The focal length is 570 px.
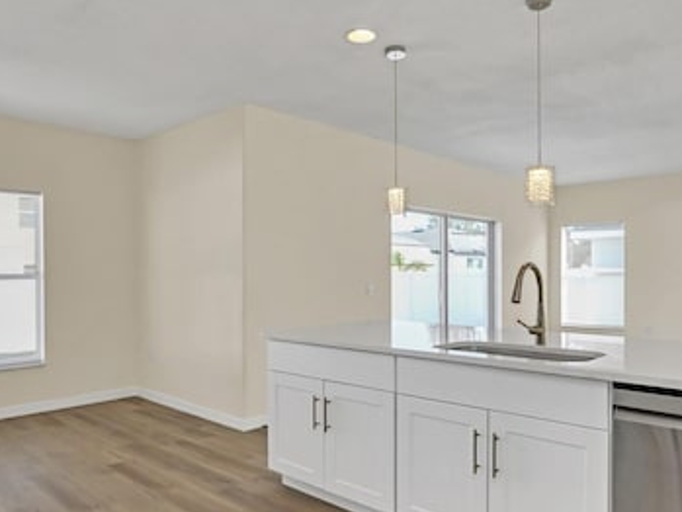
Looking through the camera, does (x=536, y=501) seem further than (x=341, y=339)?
No

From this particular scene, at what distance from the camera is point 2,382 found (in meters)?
4.84

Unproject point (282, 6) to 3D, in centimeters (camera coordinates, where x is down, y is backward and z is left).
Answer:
(-127, -299, 30)

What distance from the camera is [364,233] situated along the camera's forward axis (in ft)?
18.4

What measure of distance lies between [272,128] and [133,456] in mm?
2721

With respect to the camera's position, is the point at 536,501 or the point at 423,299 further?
the point at 423,299

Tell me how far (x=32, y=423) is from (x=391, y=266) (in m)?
3.55

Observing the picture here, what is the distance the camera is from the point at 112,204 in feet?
18.4

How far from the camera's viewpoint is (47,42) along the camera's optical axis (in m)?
3.37

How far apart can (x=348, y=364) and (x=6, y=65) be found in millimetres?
2929

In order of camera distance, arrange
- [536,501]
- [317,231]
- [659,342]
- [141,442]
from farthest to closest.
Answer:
[317,231]
[141,442]
[659,342]
[536,501]

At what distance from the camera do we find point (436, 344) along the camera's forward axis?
2765 mm

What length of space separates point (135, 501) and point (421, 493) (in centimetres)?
159

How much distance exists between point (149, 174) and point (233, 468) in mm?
3169

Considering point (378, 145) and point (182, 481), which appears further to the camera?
point (378, 145)

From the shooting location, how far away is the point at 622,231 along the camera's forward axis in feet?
26.9

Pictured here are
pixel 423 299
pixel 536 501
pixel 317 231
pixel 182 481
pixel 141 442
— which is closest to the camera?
pixel 536 501

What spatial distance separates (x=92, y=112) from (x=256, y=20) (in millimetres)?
2296

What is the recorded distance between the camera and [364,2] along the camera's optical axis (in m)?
2.96

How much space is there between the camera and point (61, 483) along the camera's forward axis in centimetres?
333

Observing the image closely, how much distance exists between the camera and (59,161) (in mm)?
5233

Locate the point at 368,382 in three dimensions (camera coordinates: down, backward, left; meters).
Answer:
(0.62, -2.80, -0.13)

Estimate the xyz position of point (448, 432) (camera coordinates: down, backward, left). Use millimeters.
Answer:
(770, -2475, -465)
